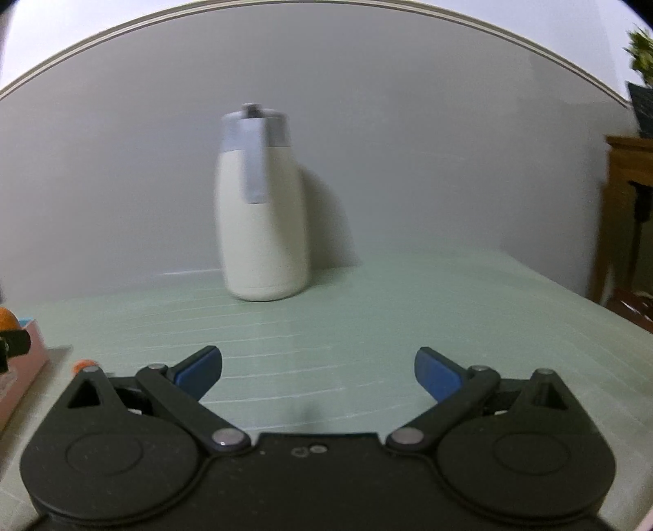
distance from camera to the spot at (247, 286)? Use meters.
I'd say 0.418 meters.

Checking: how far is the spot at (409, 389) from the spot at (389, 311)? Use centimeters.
That's roughly 15.2 centimeters.

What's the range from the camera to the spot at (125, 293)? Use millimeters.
About 479 millimeters.

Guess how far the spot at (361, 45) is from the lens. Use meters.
Roughly 0.438 meters.

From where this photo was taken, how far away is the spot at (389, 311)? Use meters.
About 0.379 meters from the camera.

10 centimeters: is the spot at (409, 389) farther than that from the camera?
Yes

